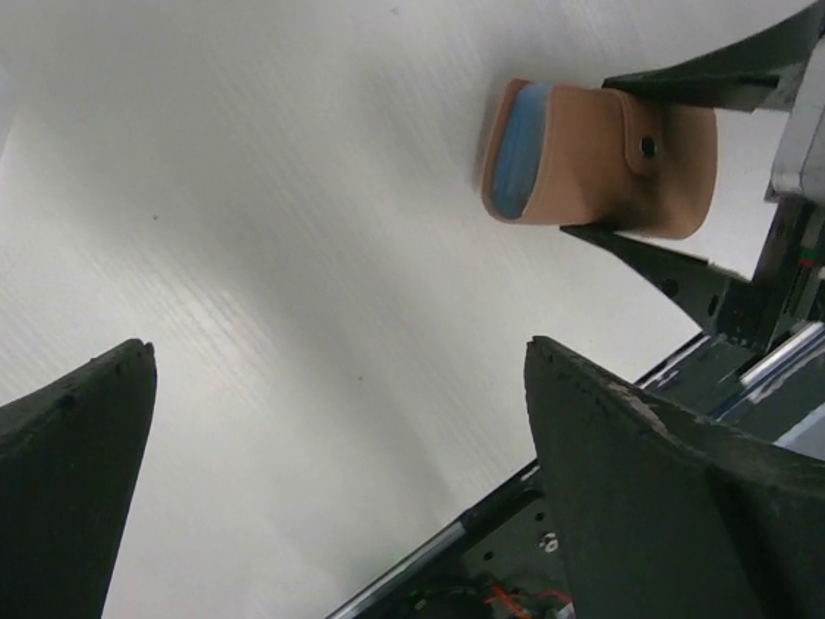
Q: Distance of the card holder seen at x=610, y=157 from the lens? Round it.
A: I'd say 28 cm.
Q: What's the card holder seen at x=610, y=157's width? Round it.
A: Around 6 cm across.
